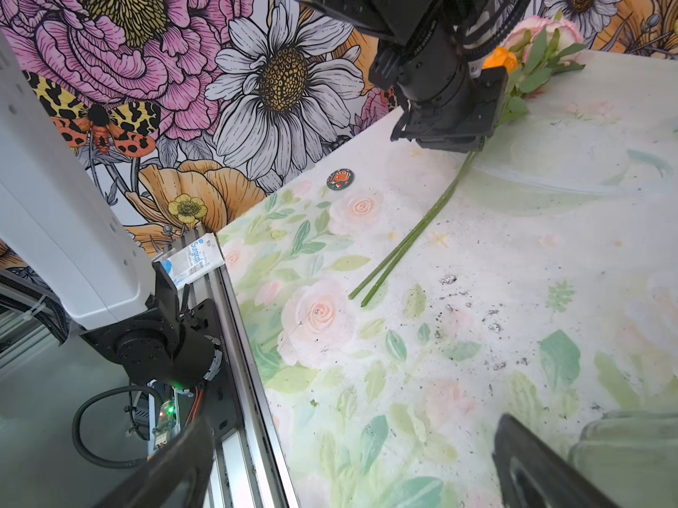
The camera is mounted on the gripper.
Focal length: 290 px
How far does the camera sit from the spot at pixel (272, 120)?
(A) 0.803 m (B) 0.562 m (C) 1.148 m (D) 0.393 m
B
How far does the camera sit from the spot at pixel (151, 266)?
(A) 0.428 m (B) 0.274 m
B
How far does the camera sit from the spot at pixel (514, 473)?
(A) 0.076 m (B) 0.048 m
A
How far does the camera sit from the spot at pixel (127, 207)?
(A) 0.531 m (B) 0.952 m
A
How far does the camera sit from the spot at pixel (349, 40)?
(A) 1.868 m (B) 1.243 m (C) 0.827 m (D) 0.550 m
D
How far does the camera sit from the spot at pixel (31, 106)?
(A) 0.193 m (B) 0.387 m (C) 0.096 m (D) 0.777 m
A
